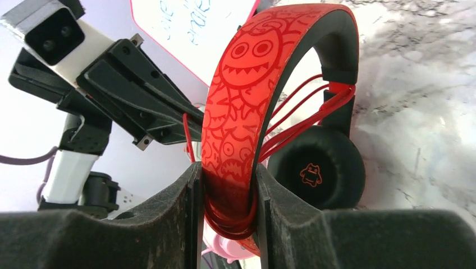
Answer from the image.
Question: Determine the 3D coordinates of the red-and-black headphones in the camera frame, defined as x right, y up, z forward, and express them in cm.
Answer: [2.3, 5.1, 11.6]

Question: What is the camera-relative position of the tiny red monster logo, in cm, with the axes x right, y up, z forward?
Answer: [6.0, -3.2, 20.6]

